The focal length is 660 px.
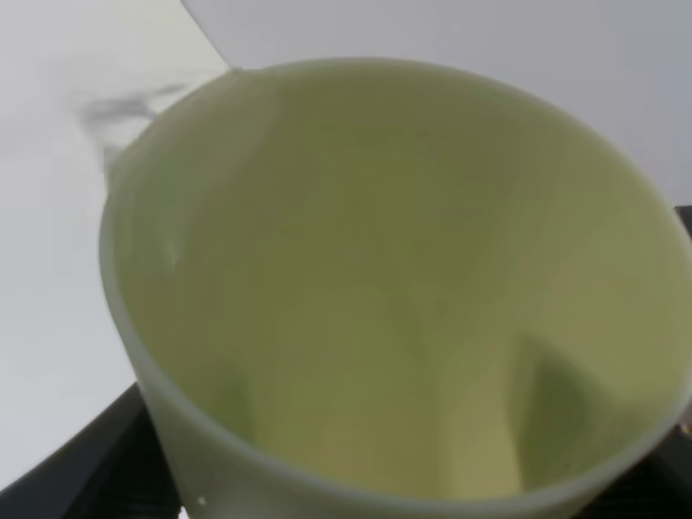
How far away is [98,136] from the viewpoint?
26.0 cm

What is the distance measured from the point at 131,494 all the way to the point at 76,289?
0.171m

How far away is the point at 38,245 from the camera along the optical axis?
0.773ft

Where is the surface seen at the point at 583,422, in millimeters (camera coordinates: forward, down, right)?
(109, 27, 39)

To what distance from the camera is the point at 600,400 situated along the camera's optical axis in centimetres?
10.5

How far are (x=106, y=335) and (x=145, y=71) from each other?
113 mm

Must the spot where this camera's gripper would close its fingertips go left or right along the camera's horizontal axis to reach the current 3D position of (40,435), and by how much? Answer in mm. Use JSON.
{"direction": "left", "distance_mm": 111}

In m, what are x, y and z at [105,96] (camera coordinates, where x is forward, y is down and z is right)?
(0.264, -0.065, -0.097)

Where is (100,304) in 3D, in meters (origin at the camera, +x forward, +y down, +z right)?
(0.258, 0.017, -0.096)

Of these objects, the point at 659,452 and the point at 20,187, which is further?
the point at 20,187

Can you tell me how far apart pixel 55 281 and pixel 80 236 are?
0.066 feet

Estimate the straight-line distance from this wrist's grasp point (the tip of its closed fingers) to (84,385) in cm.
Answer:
16.6

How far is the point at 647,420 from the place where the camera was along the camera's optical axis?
0.313ft

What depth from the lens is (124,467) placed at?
9.1 centimetres

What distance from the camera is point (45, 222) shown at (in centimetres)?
23.9

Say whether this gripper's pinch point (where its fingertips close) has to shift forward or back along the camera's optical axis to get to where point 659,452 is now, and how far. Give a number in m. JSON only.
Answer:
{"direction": "back", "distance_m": 0.032}

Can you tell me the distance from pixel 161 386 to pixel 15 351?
147mm

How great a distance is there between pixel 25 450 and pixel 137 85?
0.490 ft

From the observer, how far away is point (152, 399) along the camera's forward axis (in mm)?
103

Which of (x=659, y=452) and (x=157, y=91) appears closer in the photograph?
(x=659, y=452)

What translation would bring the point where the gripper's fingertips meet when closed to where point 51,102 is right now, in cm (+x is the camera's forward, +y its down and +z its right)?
(12.2, -8.8, -11.1)

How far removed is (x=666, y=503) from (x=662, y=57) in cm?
40.5

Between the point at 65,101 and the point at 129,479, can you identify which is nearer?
the point at 129,479

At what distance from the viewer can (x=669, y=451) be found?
0.088m

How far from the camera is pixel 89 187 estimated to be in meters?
0.255
